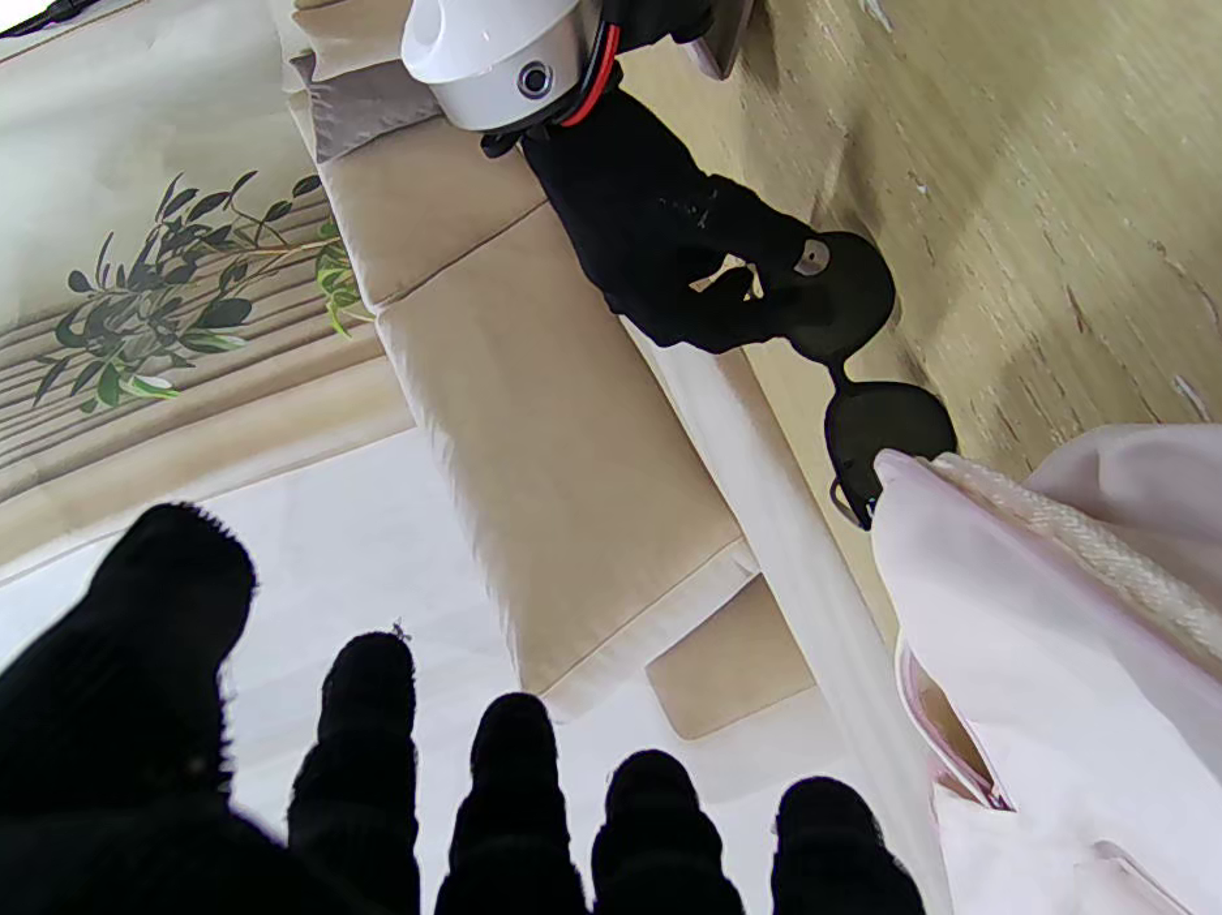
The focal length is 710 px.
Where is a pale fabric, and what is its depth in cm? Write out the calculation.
Location: (734, 666)
Opposite edges: (656, 697), (788, 631)
Size in pixels = √((788 − 656)² + (697 − 631)²) = 148 px
Physical size ≈ 11.4 cm
Depth = focal length × physical size / size in pixels = 710 × 11.4 / 148 = 54.7 cm
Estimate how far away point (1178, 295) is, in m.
0.191
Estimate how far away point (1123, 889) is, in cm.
27.0
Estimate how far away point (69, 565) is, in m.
0.622
